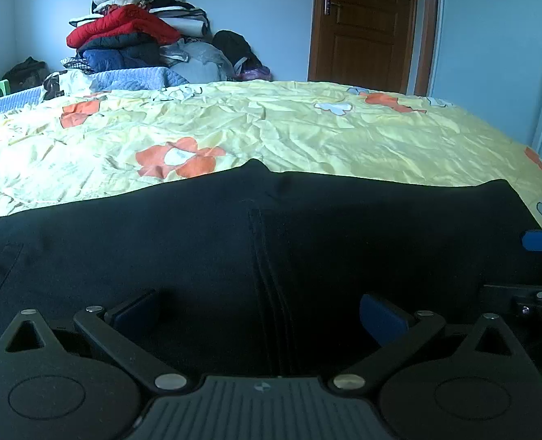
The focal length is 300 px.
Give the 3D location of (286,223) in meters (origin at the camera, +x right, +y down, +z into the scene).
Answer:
(0.009, 0.002, 0.183)

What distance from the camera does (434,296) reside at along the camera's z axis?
0.488 ft

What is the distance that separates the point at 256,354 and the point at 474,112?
1294mm

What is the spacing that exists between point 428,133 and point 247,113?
268mm

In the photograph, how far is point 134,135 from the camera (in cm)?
34.1

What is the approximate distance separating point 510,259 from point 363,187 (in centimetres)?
13.0

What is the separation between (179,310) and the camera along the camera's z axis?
0.441 ft

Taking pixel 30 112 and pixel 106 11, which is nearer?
pixel 30 112

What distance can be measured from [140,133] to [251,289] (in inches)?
11.27

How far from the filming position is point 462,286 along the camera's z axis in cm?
15.4

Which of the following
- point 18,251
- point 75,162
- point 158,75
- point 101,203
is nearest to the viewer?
point 18,251

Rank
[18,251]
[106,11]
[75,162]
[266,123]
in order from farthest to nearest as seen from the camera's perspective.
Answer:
1. [106,11]
2. [266,123]
3. [75,162]
4. [18,251]

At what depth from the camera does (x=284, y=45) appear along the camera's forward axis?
7.057ft

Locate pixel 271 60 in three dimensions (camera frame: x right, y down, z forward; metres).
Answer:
(0.013, -1.288, 2.206)

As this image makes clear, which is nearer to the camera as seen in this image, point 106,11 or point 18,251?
point 18,251

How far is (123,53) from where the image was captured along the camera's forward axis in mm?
1364

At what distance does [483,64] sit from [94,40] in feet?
6.483

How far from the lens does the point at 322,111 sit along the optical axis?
1.423 feet

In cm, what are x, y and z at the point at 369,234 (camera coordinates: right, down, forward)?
(6.1, 0.9, 18.2)

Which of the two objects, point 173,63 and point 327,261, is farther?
point 173,63

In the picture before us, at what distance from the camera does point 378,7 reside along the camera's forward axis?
1.948 m

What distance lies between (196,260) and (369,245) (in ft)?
0.331

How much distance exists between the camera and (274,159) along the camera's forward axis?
0.953 ft
